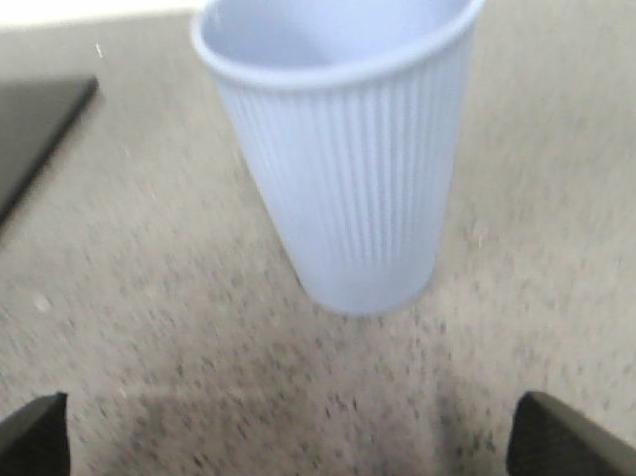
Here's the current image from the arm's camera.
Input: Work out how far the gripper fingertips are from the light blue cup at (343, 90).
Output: 8.3cm.
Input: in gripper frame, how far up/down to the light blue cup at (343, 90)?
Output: Up by 6.3cm.
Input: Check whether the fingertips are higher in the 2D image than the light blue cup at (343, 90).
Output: No.
